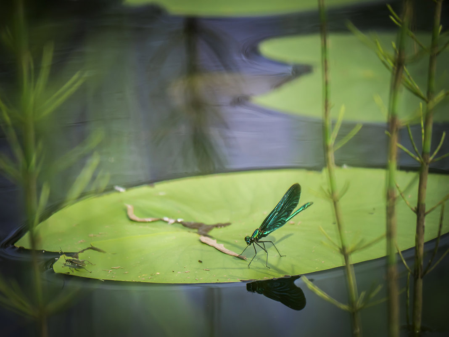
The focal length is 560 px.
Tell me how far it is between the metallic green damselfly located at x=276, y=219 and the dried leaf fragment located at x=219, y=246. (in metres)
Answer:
0.039 metres
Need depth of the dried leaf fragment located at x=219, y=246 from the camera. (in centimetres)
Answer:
33.9 centimetres
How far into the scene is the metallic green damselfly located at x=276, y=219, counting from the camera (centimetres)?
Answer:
32.9 centimetres
